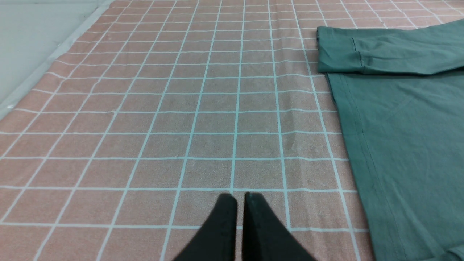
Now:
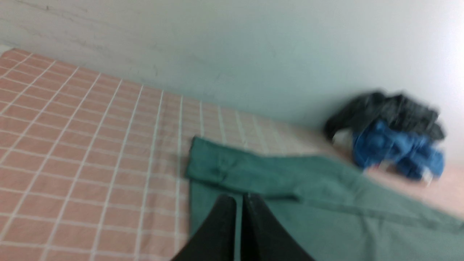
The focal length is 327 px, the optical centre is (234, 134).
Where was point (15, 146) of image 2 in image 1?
[138, 74]
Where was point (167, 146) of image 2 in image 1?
[288, 46]
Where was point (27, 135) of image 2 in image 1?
[146, 64]
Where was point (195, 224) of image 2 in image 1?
[346, 117]
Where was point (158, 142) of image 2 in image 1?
[277, 45]
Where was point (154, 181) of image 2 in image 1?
[283, 82]
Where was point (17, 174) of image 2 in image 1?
[146, 98]
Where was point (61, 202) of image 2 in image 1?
[192, 116]
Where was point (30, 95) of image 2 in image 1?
[142, 30]
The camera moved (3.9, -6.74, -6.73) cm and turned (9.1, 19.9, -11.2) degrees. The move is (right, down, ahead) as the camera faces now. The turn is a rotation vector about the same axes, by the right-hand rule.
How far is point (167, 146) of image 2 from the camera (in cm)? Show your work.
Same point in image 1: (288, 46)
Lens distortion: small
Without the rotation = (288, 46) rotated by (-9.1, -19.9, 11.2) degrees = (185, 101)
Disparity in y = 101 − 146 = -45 px
Pixels from centre = 101 − 134 = -33 px
Depth = (focal length × move down − pixels from centre × move ahead) / disparity = (327 × (-6.74) − (-33) × (-6.73)) / (-45) = (-2203.98 − 222.09) / (-45) = -2426.07 / (-45) = 53.9 cm
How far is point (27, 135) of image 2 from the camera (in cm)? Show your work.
Same point in image 1: (146, 64)
Lens distortion: small
Without the rotation = (146, 64) rotated by (-9.1, -19.9, 11.2) degrees = (24, 80)
Disparity in y = 80 − 135 = -55 px
Pixels from centre = 80 − 134 = -54 px
Depth = (focal length × move down − pixels from centre × move ahead) / disparity = (327 × (-6.74) − (-54) × (-6.73)) / (-55) = (-2203.98 − 363.42) / (-55) = -2567.4 / (-55) = 46.7 cm
